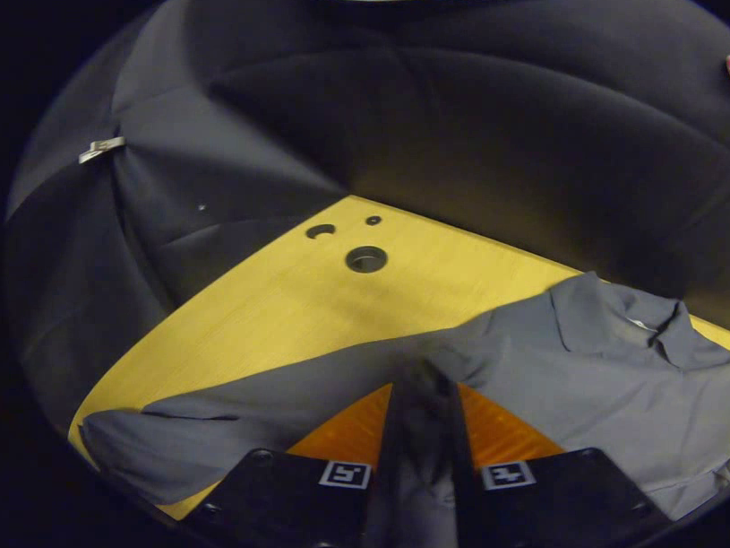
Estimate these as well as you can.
The point at <557, 308> — depth? Reply in plain English. Answer: The estimated depth of the point at <557, 308> from the camera is 26.1 centimeters.
What's the distance from my viewpoint to the point at <270, 370>? Reply in plain English. Answer: The point at <270, 370> has a depth from the camera of 24.1 centimeters.
How far is the point at <307, 170> from me, looking through this camera? Reply in plain English. Answer: The estimated depth of the point at <307, 170> from the camera is 44.2 centimeters.
What's the spatial distance between the point at <266, 304> and the point at <535, 274>? Reply in plain English. Answer: The straight-line distance between the point at <266, 304> and the point at <535, 274> is 32.9 centimeters.
depth of the point at <523, 293>
Reply in plain English. Answer: The z-distance from the camera to the point at <523, 293> is 29.7 centimeters.
